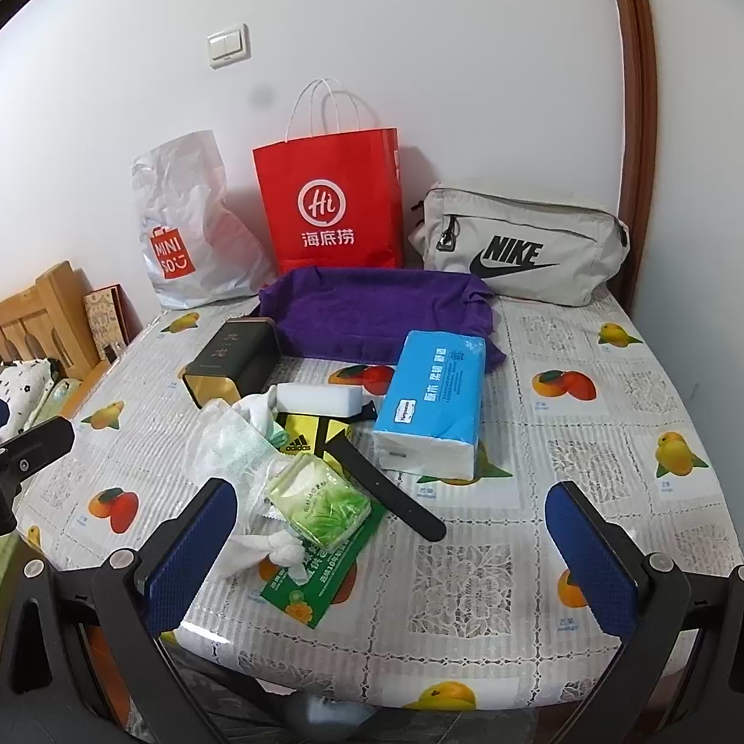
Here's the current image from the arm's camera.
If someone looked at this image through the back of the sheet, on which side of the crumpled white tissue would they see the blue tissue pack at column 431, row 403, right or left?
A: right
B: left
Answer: B: left
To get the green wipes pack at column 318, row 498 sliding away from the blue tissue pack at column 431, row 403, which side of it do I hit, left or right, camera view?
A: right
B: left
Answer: A: right
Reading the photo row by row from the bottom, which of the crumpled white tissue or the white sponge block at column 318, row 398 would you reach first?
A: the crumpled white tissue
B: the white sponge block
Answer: A: the crumpled white tissue
